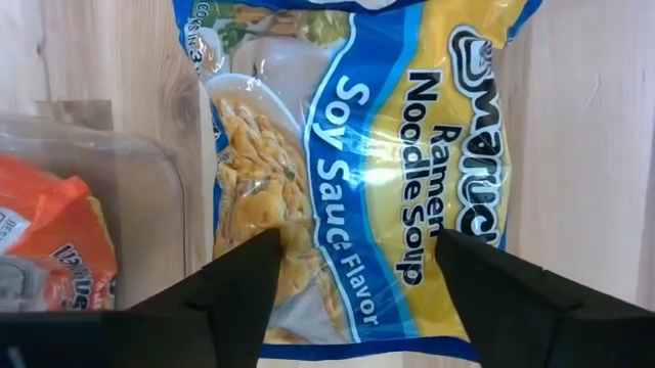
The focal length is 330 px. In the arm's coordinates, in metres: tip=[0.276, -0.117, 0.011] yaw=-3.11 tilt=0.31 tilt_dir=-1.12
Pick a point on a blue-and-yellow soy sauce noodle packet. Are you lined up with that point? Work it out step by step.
Blue-and-yellow soy sauce noodle packet: pixel (357, 175)
Spot straight below the gripper: (361, 245)
Error right in the picture ≈ 0.000 m
Error up in the picture ≈ 0.023 m
Picture right, in the arm's axes = (cos(yaw), sin(yaw)) = (cos(-3.11), sin(-3.11)) = (-1.000, -0.032)
Picture up, in the arm's axes = (-sin(yaw), cos(yaw)) = (0.032, -1.000)
Move = error right × picture right + error up × picture up = 0.000 × (-1.000, -0.032) + 0.023 × (0.032, -1.000) = (0.001, -0.023) m
Target = tip + move = (0.276, -0.117) + (0.001, -0.023) = (0.277, -0.140) m
Length of the move = √(0.001² + (-0.023)²) = 0.023 m
Lined up (within 0.02 m)? 0.023 ≥ 0.02, so no
